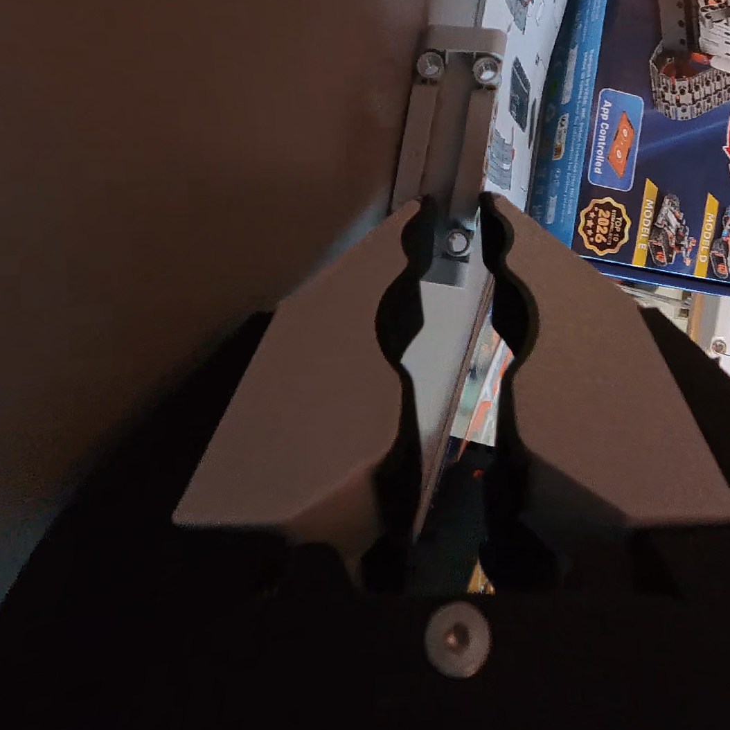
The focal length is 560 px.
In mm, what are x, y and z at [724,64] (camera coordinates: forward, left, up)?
(259, -206, 171)

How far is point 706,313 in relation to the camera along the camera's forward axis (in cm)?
40.4

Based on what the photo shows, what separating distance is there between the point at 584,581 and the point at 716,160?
1.014 feet

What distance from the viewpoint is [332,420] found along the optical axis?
3.19 inches

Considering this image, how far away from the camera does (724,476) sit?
0.066 m

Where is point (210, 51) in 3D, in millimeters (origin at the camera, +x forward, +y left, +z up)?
(83, 23, 49)

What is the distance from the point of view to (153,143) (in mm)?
80

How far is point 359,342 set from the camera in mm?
91

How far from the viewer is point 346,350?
0.298ft

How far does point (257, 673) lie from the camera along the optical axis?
57 millimetres

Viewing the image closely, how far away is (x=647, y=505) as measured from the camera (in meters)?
0.065

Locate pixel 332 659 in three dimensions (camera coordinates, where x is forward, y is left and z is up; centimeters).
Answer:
(5.7, 0.1, -2.4)

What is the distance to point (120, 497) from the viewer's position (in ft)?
0.255
